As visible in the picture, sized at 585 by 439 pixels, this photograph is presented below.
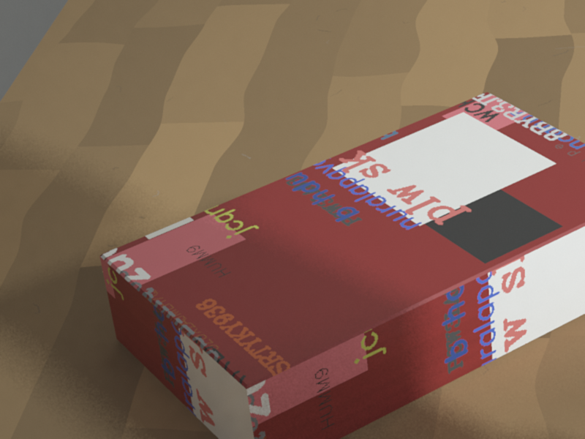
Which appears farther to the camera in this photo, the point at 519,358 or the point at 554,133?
the point at 554,133

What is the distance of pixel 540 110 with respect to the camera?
648 mm

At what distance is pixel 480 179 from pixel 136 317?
12.4 centimetres

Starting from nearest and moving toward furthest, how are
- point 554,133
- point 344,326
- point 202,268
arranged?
point 344,326, point 202,268, point 554,133

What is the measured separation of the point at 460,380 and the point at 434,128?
0.351ft

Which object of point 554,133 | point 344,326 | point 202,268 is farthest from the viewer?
point 554,133

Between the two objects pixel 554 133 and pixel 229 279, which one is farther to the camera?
pixel 554 133

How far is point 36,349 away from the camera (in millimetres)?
544

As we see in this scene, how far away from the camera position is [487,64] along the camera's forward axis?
2.257 ft

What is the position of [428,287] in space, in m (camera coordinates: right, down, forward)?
(0.041, 0.021, 0.488)

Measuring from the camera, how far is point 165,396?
0.51m

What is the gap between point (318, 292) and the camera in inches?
19.37

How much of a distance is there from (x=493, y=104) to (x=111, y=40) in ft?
0.77

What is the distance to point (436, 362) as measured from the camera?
1.627ft

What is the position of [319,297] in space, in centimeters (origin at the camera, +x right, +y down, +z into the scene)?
(0.8, 2.4, 49.0)

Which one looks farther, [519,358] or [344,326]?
[519,358]

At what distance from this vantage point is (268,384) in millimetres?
460

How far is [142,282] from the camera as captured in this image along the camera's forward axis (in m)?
0.51

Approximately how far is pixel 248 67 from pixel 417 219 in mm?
209

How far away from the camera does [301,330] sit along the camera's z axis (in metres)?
0.48

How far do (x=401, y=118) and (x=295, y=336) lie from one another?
20.1cm

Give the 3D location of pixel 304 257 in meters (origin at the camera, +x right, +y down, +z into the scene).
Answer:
(0.004, 0.012, 0.510)

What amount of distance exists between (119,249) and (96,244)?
73 millimetres
